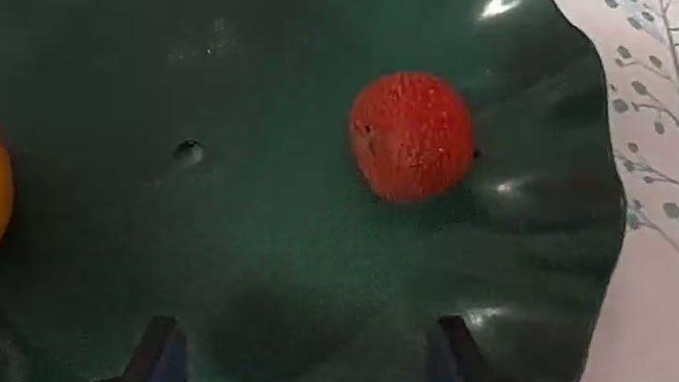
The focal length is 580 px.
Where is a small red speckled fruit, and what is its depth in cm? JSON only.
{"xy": [412, 130], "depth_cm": 13.7}
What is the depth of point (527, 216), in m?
0.14
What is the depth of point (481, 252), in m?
0.15
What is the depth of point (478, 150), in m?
0.16
